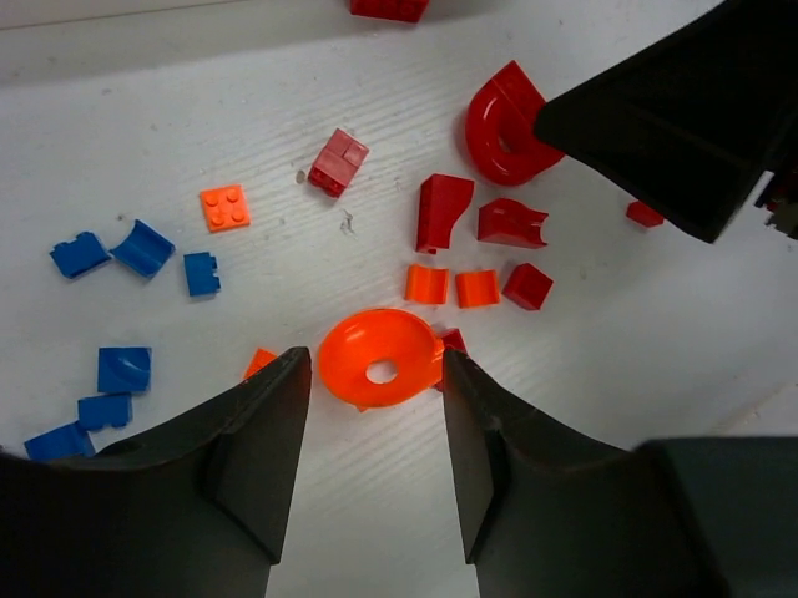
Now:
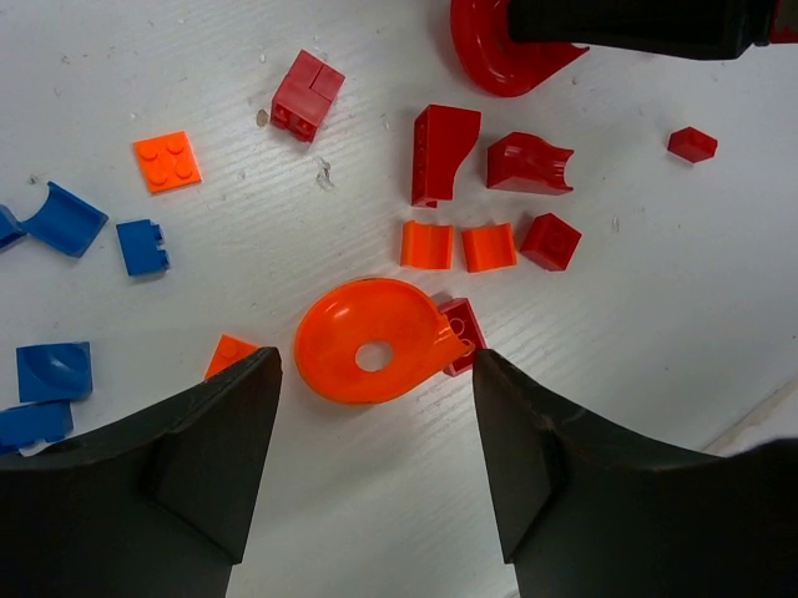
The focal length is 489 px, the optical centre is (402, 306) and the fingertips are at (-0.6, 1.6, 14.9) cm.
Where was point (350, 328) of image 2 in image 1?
[363, 348]
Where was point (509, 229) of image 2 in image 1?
[494, 275]
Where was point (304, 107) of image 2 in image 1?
[336, 171]
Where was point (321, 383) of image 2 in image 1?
[339, 391]
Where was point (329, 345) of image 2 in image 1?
[346, 361]
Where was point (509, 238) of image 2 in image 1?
[494, 282]
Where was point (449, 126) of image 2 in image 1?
[448, 190]
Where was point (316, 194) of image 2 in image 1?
[339, 239]
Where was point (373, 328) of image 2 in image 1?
[382, 348]
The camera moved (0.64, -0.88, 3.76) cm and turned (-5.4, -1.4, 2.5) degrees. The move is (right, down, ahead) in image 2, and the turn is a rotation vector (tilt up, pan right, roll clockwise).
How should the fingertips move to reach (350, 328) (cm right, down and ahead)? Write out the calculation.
Same point in image 1: (363, 348)
Lens distortion: small
With the camera's turn undone = (363, 348) rotated by (5.4, 1.4, -2.5) degrees = (376, 303)
Parallax in x = 376 − 350 = 26 px
Pixels from centre = 376 − 402 = -26 px
Depth = (focal length × move right − pixels from centre × move ahead) ÷ parallax = (489 × 0.64 − (-26) × 3.76) ÷ 26 = (312.96 − (-97.76)) ÷ 26 = 410.72 ÷ 26 = 15.8 cm
Right of the camera = (x − centre x) × depth ÷ focal length = (350 − 402) × 15.8 ÷ 489 = -1.7 cm
Down from the camera = (y − centre y) × depth ÷ focal length = (328 − 306) × 15.8 ÷ 489 = 0.7 cm
Offset = (right, down, depth) − fingertips = (-1.7, 0.7, 15.8) − (-0.6, 1.6, 14.9) = (-1.1, -0.9, 0.9) cm
Is that point where the fingertips would close? maybe
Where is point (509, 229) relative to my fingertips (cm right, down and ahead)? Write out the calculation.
Same point in image 1: (494, 275)
Lens distortion: small
With the camera's turn undone = (494, 275) rotated by (5.4, 1.4, -2.5) degrees = (505, 224)
Parallax in y = 224 − 229 = -5 px, too small to triangulate
Depth ≈ 17.9 cm
Right of the camera = (x − centre x) × depth ÷ focal length = (509 − 402) × 17.9 ÷ 489 = 3.9 cm
Down from the camera = (y − centre y) × depth ÷ focal length = (229 − 306) × 17.9 ÷ 489 = -2.8 cm
Offset = (right, down, depth) − fingertips = (3.9, -2.8, 17.9) − (-0.6, 1.6, 14.9) = (4.5, -4.4, 3.0) cm
Is that point where the fingertips would close? no
